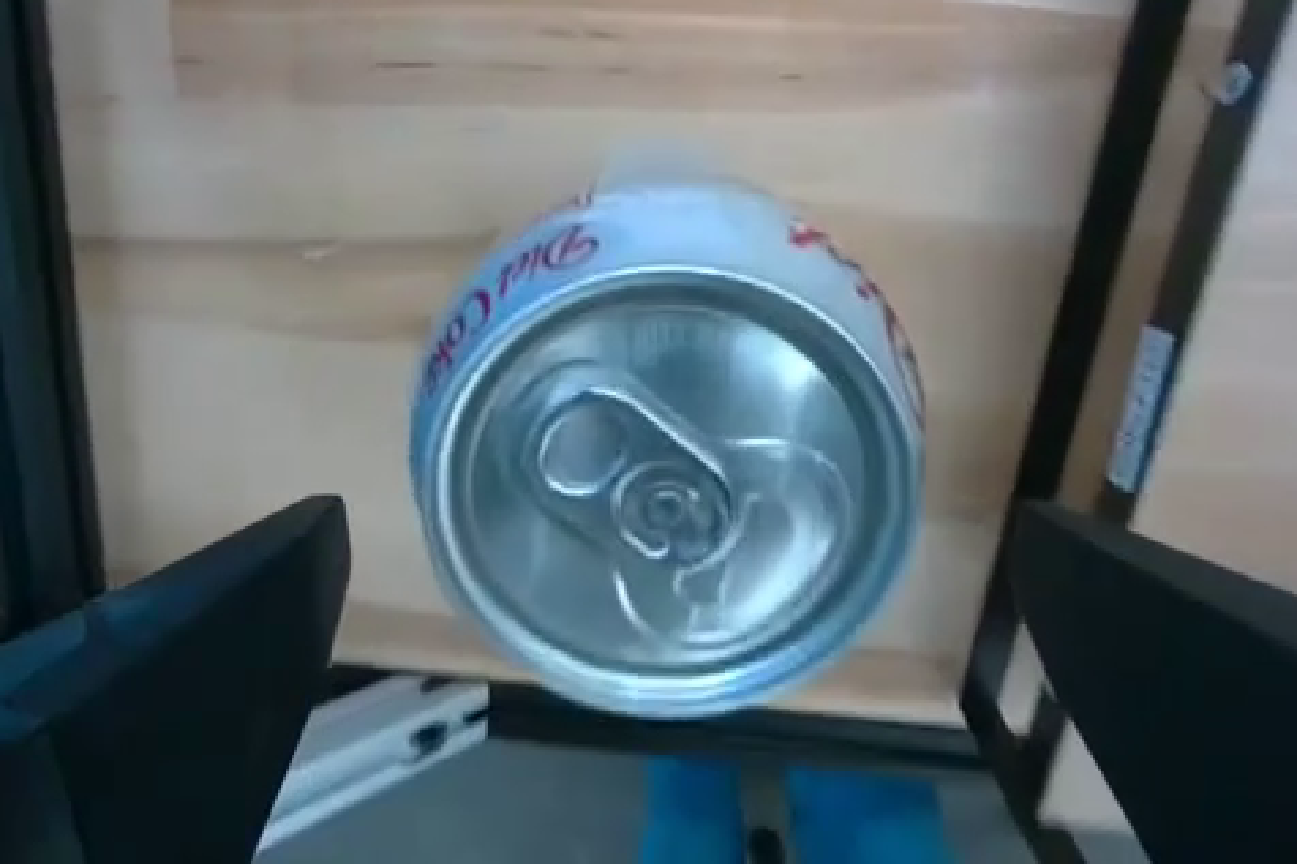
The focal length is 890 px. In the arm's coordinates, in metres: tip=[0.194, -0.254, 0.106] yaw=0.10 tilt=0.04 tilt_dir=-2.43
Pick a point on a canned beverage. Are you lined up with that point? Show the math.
Canned beverage: at (668, 396)
Spot straight below the gripper: (683, 535)
Offset right in the picture ~ -0.002 m
Offset up in the picture ~ 0.020 m
Picture right, in the arm's axes = (cos(yaw), sin(yaw)) = (cos(0.10), sin(0.10)) = (0.995, 0.100)
Picture up, in the arm's axes = (-sin(yaw), cos(yaw)) = (-0.100, 0.995)
Move = offset right * picture right + offset up * picture up = -0.002 * (0.995, 0.100) + 0.020 * (-0.100, 0.995) = (-0.004, 0.020) m
Goal = tip + move = (0.194, -0.254) + (-0.004, 0.020) = (0.190, -0.234) m
Length of the move = sqrt((-0.004)**2 + 0.020**2) = 0.02040 m
Lined up (within 0.02 m)? 0.02040 >= 0.02, so no
